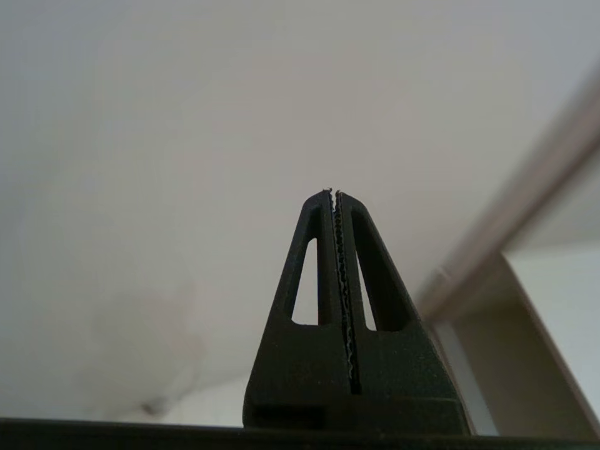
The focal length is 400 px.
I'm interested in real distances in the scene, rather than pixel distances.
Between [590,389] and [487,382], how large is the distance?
0.407 m

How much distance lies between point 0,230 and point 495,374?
1097 millimetres

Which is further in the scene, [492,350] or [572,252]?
[492,350]

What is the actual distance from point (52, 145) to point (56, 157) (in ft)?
0.038

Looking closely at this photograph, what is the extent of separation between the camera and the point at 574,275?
0.743 m

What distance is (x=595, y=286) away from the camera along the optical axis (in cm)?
73.9

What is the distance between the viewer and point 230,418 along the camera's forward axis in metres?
0.898

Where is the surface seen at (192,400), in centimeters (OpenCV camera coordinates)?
(-24.9, 40.6, 91.2)

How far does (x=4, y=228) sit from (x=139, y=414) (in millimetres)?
681

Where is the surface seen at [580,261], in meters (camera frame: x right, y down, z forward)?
(0.524, 0.068, 0.748)

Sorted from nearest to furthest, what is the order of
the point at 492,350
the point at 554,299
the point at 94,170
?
the point at 94,170, the point at 554,299, the point at 492,350

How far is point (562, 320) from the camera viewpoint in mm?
689

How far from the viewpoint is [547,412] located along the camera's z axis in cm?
96.6

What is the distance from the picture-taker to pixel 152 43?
0.838ft

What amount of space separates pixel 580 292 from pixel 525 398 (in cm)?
42.6

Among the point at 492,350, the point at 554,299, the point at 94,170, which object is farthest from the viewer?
the point at 492,350

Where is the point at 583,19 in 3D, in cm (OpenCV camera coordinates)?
(21.5, -15.6, 30.4)

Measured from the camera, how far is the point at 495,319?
1110 mm

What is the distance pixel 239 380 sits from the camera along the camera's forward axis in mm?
898

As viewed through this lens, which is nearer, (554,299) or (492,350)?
(554,299)

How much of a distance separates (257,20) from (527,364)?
1138 mm

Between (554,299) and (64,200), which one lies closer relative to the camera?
(64,200)

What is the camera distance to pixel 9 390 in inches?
25.74
